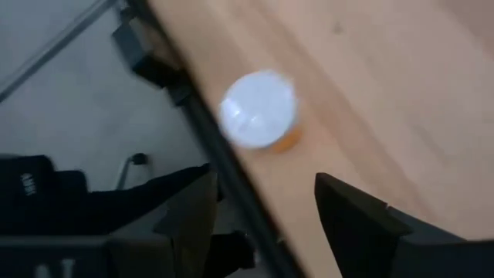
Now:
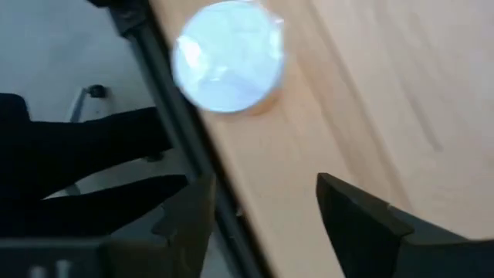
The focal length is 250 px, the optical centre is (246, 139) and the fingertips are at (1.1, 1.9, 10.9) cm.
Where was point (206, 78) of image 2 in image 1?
[243, 125]
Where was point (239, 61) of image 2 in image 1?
[265, 111]
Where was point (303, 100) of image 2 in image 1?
[320, 136]
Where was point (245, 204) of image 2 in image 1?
[284, 230]
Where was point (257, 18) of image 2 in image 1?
[275, 81]
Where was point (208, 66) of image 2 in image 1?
[244, 118]
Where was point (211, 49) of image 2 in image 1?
[245, 107]
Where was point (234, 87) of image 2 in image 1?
[262, 128]
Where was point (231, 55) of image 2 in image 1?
[259, 108]
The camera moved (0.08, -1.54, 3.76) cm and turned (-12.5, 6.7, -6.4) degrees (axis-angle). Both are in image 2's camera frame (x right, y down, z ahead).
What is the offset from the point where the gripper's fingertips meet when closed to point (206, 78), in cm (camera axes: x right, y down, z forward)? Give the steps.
In image 1: (243, 125)
Lens distortion: small
Corrected for the turn = (243, 125) rotated by (12.5, -6.7, 6.4) degrees = (218, 66)
Shift in x = 218 - 206 = 12 px
Pixels from centre = 218 - 246 = -28 px
Depth = (focal length * move right - pixels from centre * move ahead) / shift = (250 * 0.08 - (-28) * 3.76) / 12 = (20 - (-105.28)) / 12 = 125.28 / 12 = 10.4 cm
Right of the camera = (x - centre x) * depth / focal length = (206 - 246) * 10.4 / 250 = -1.7 cm
Down from the camera = (y - centre y) * depth / focal length = (78 - 139) * 10.4 / 250 = -2.5 cm
From the fingertips = (right, down, depth) - fingertips = (-1.7, -2.5, 10.4) - (1.1, 1.9, 10.9) = (-2.8, -4.4, -0.5) cm
Would the fingertips close on that exact spot? no
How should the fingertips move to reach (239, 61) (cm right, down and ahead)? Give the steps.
In image 1: (265, 111)
Lens distortion: small
Corrected for the turn = (265, 111) rotated by (12.5, -6.7, 6.4) degrees = (242, 54)
Shift in y = 54 - 61 = -7 px, too small to triangulate
Depth ~ 9.4 cm
Right of the camera = (x - centre x) * depth / focal length = (239 - 246) * 9.4 / 250 = -0.3 cm
Down from the camera = (y - centre y) * depth / focal length = (61 - 139) * 9.4 / 250 = -2.9 cm
From the fingertips = (right, down, depth) - fingertips = (-0.3, -2.9, 9.4) - (1.1, 1.9, 10.9) = (-1.4, -4.8, -1.5) cm
Would the fingertips close on that exact spot? no
